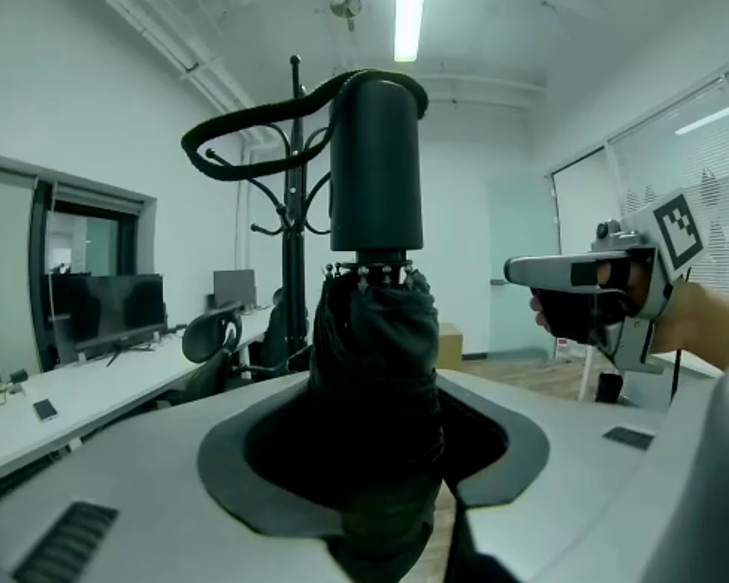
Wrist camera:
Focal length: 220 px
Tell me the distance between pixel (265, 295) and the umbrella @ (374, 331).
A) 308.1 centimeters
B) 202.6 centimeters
A)
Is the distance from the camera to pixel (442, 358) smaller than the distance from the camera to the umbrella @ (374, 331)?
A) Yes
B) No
B)
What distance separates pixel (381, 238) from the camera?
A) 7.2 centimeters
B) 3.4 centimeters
A)
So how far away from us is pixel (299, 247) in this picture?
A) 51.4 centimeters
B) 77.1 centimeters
A)
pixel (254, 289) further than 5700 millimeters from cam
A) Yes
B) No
B)
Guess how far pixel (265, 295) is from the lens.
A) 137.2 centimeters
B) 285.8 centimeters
B)
